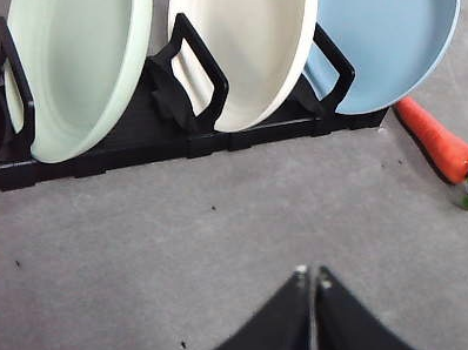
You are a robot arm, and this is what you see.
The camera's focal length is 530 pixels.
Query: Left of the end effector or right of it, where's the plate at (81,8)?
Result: Left.
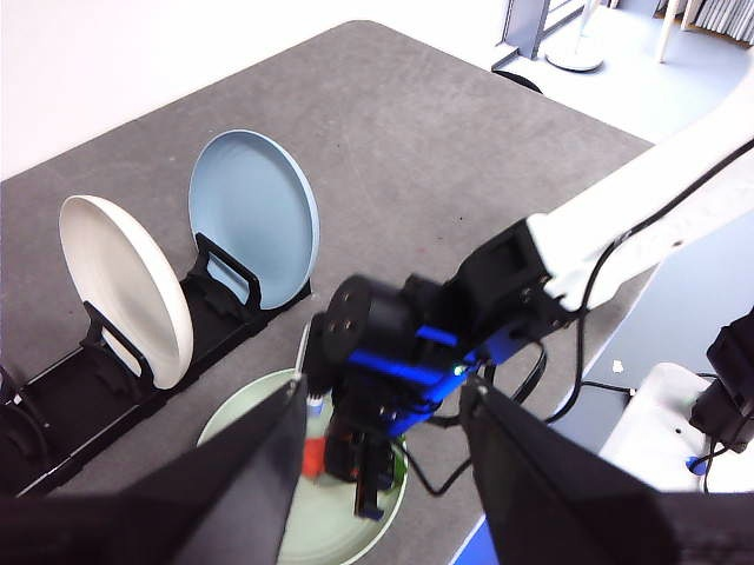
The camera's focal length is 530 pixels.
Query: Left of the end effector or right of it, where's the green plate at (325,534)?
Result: Left.
